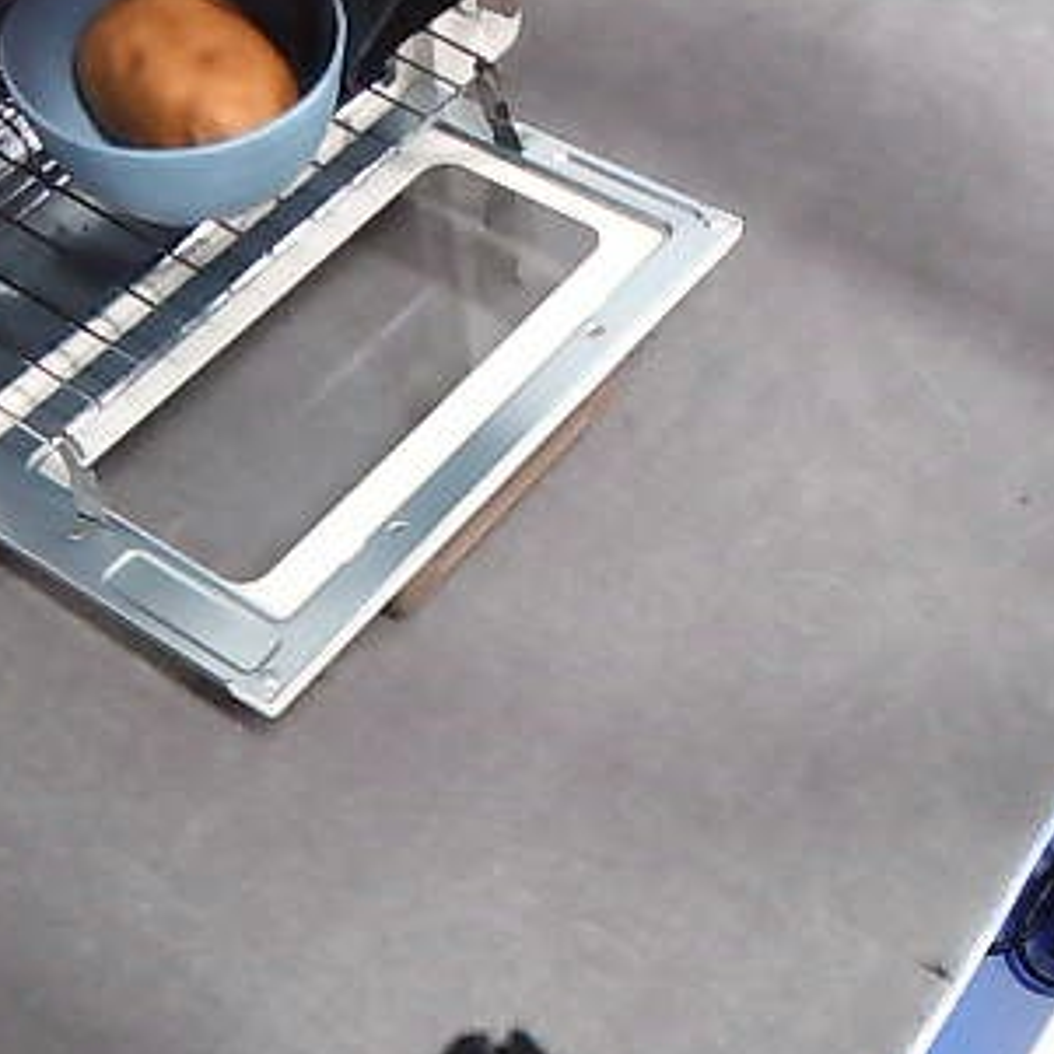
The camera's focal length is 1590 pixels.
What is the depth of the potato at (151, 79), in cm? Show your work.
Real span ≈ 6.5 cm
Endpoints: (92, 109), (258, 26)
Apparent span = √((258 − 92)² + (109 − 26)²) = 186 px
Depth = focal length × real span / apparent span = 1590 × 6.5 / 186 = 55.6 cm
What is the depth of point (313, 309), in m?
0.678
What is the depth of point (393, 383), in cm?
65.6
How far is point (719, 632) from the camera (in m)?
0.590
